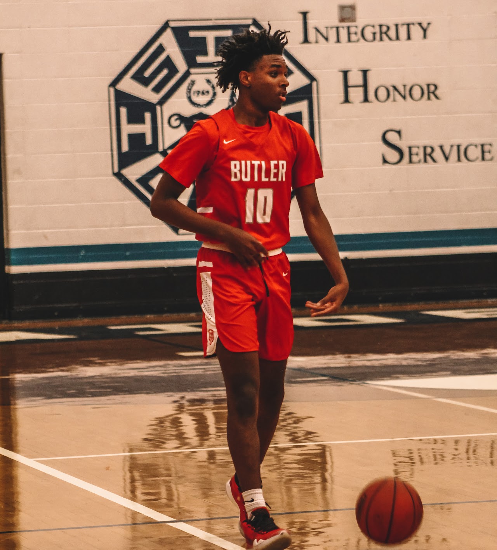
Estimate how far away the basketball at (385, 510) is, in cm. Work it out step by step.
Endpoints: (355, 510), (423, 510)
Actual size ≈ 27.3 cm
Size in the image = 423 - 355 = 68 px
Focal length ≈ 2280 px
Depth = focal length · actual size / size in the image = 2280 · 27.3 / 68 = 915.4 cm
